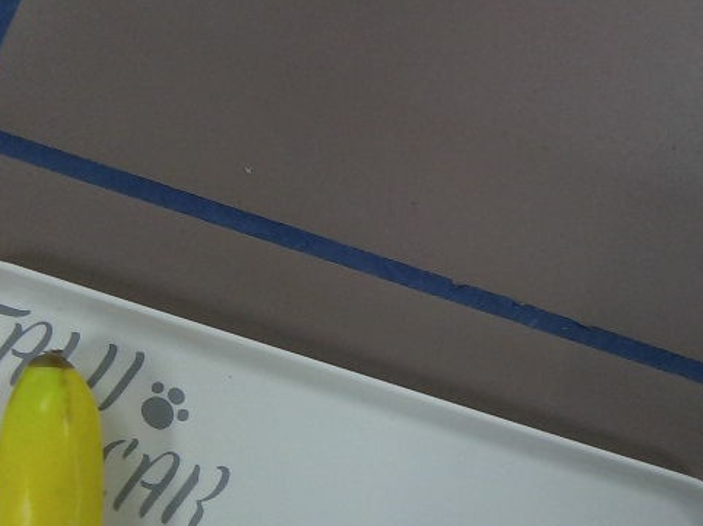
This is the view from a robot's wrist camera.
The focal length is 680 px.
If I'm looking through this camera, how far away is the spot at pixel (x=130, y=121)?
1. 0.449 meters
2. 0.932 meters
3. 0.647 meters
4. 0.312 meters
4

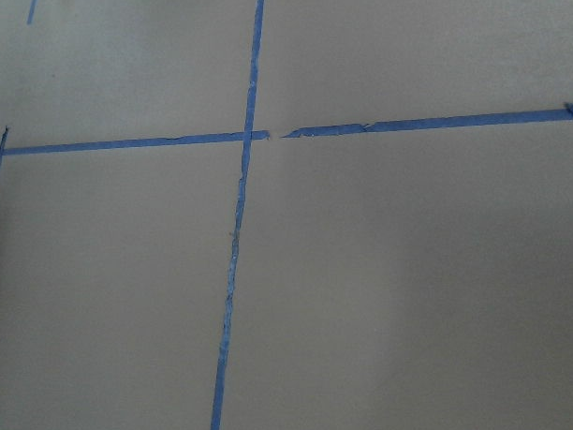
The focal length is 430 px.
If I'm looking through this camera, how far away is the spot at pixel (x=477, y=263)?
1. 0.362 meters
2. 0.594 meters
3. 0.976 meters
1

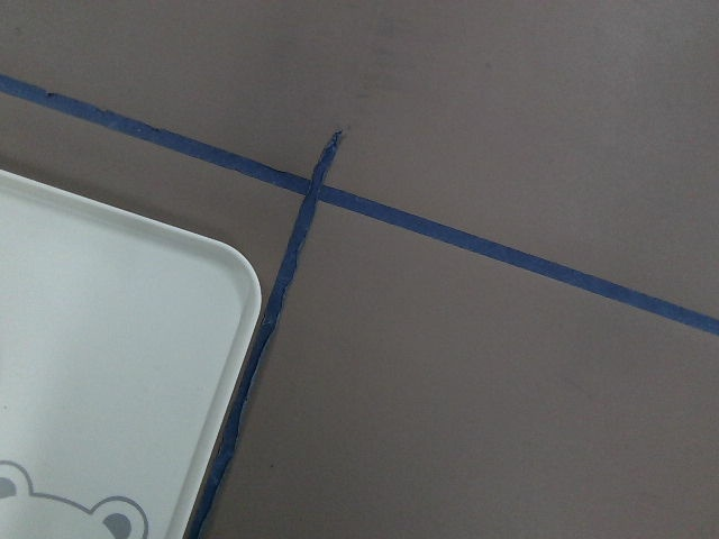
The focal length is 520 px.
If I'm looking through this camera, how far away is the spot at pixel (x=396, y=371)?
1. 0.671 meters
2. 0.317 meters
2

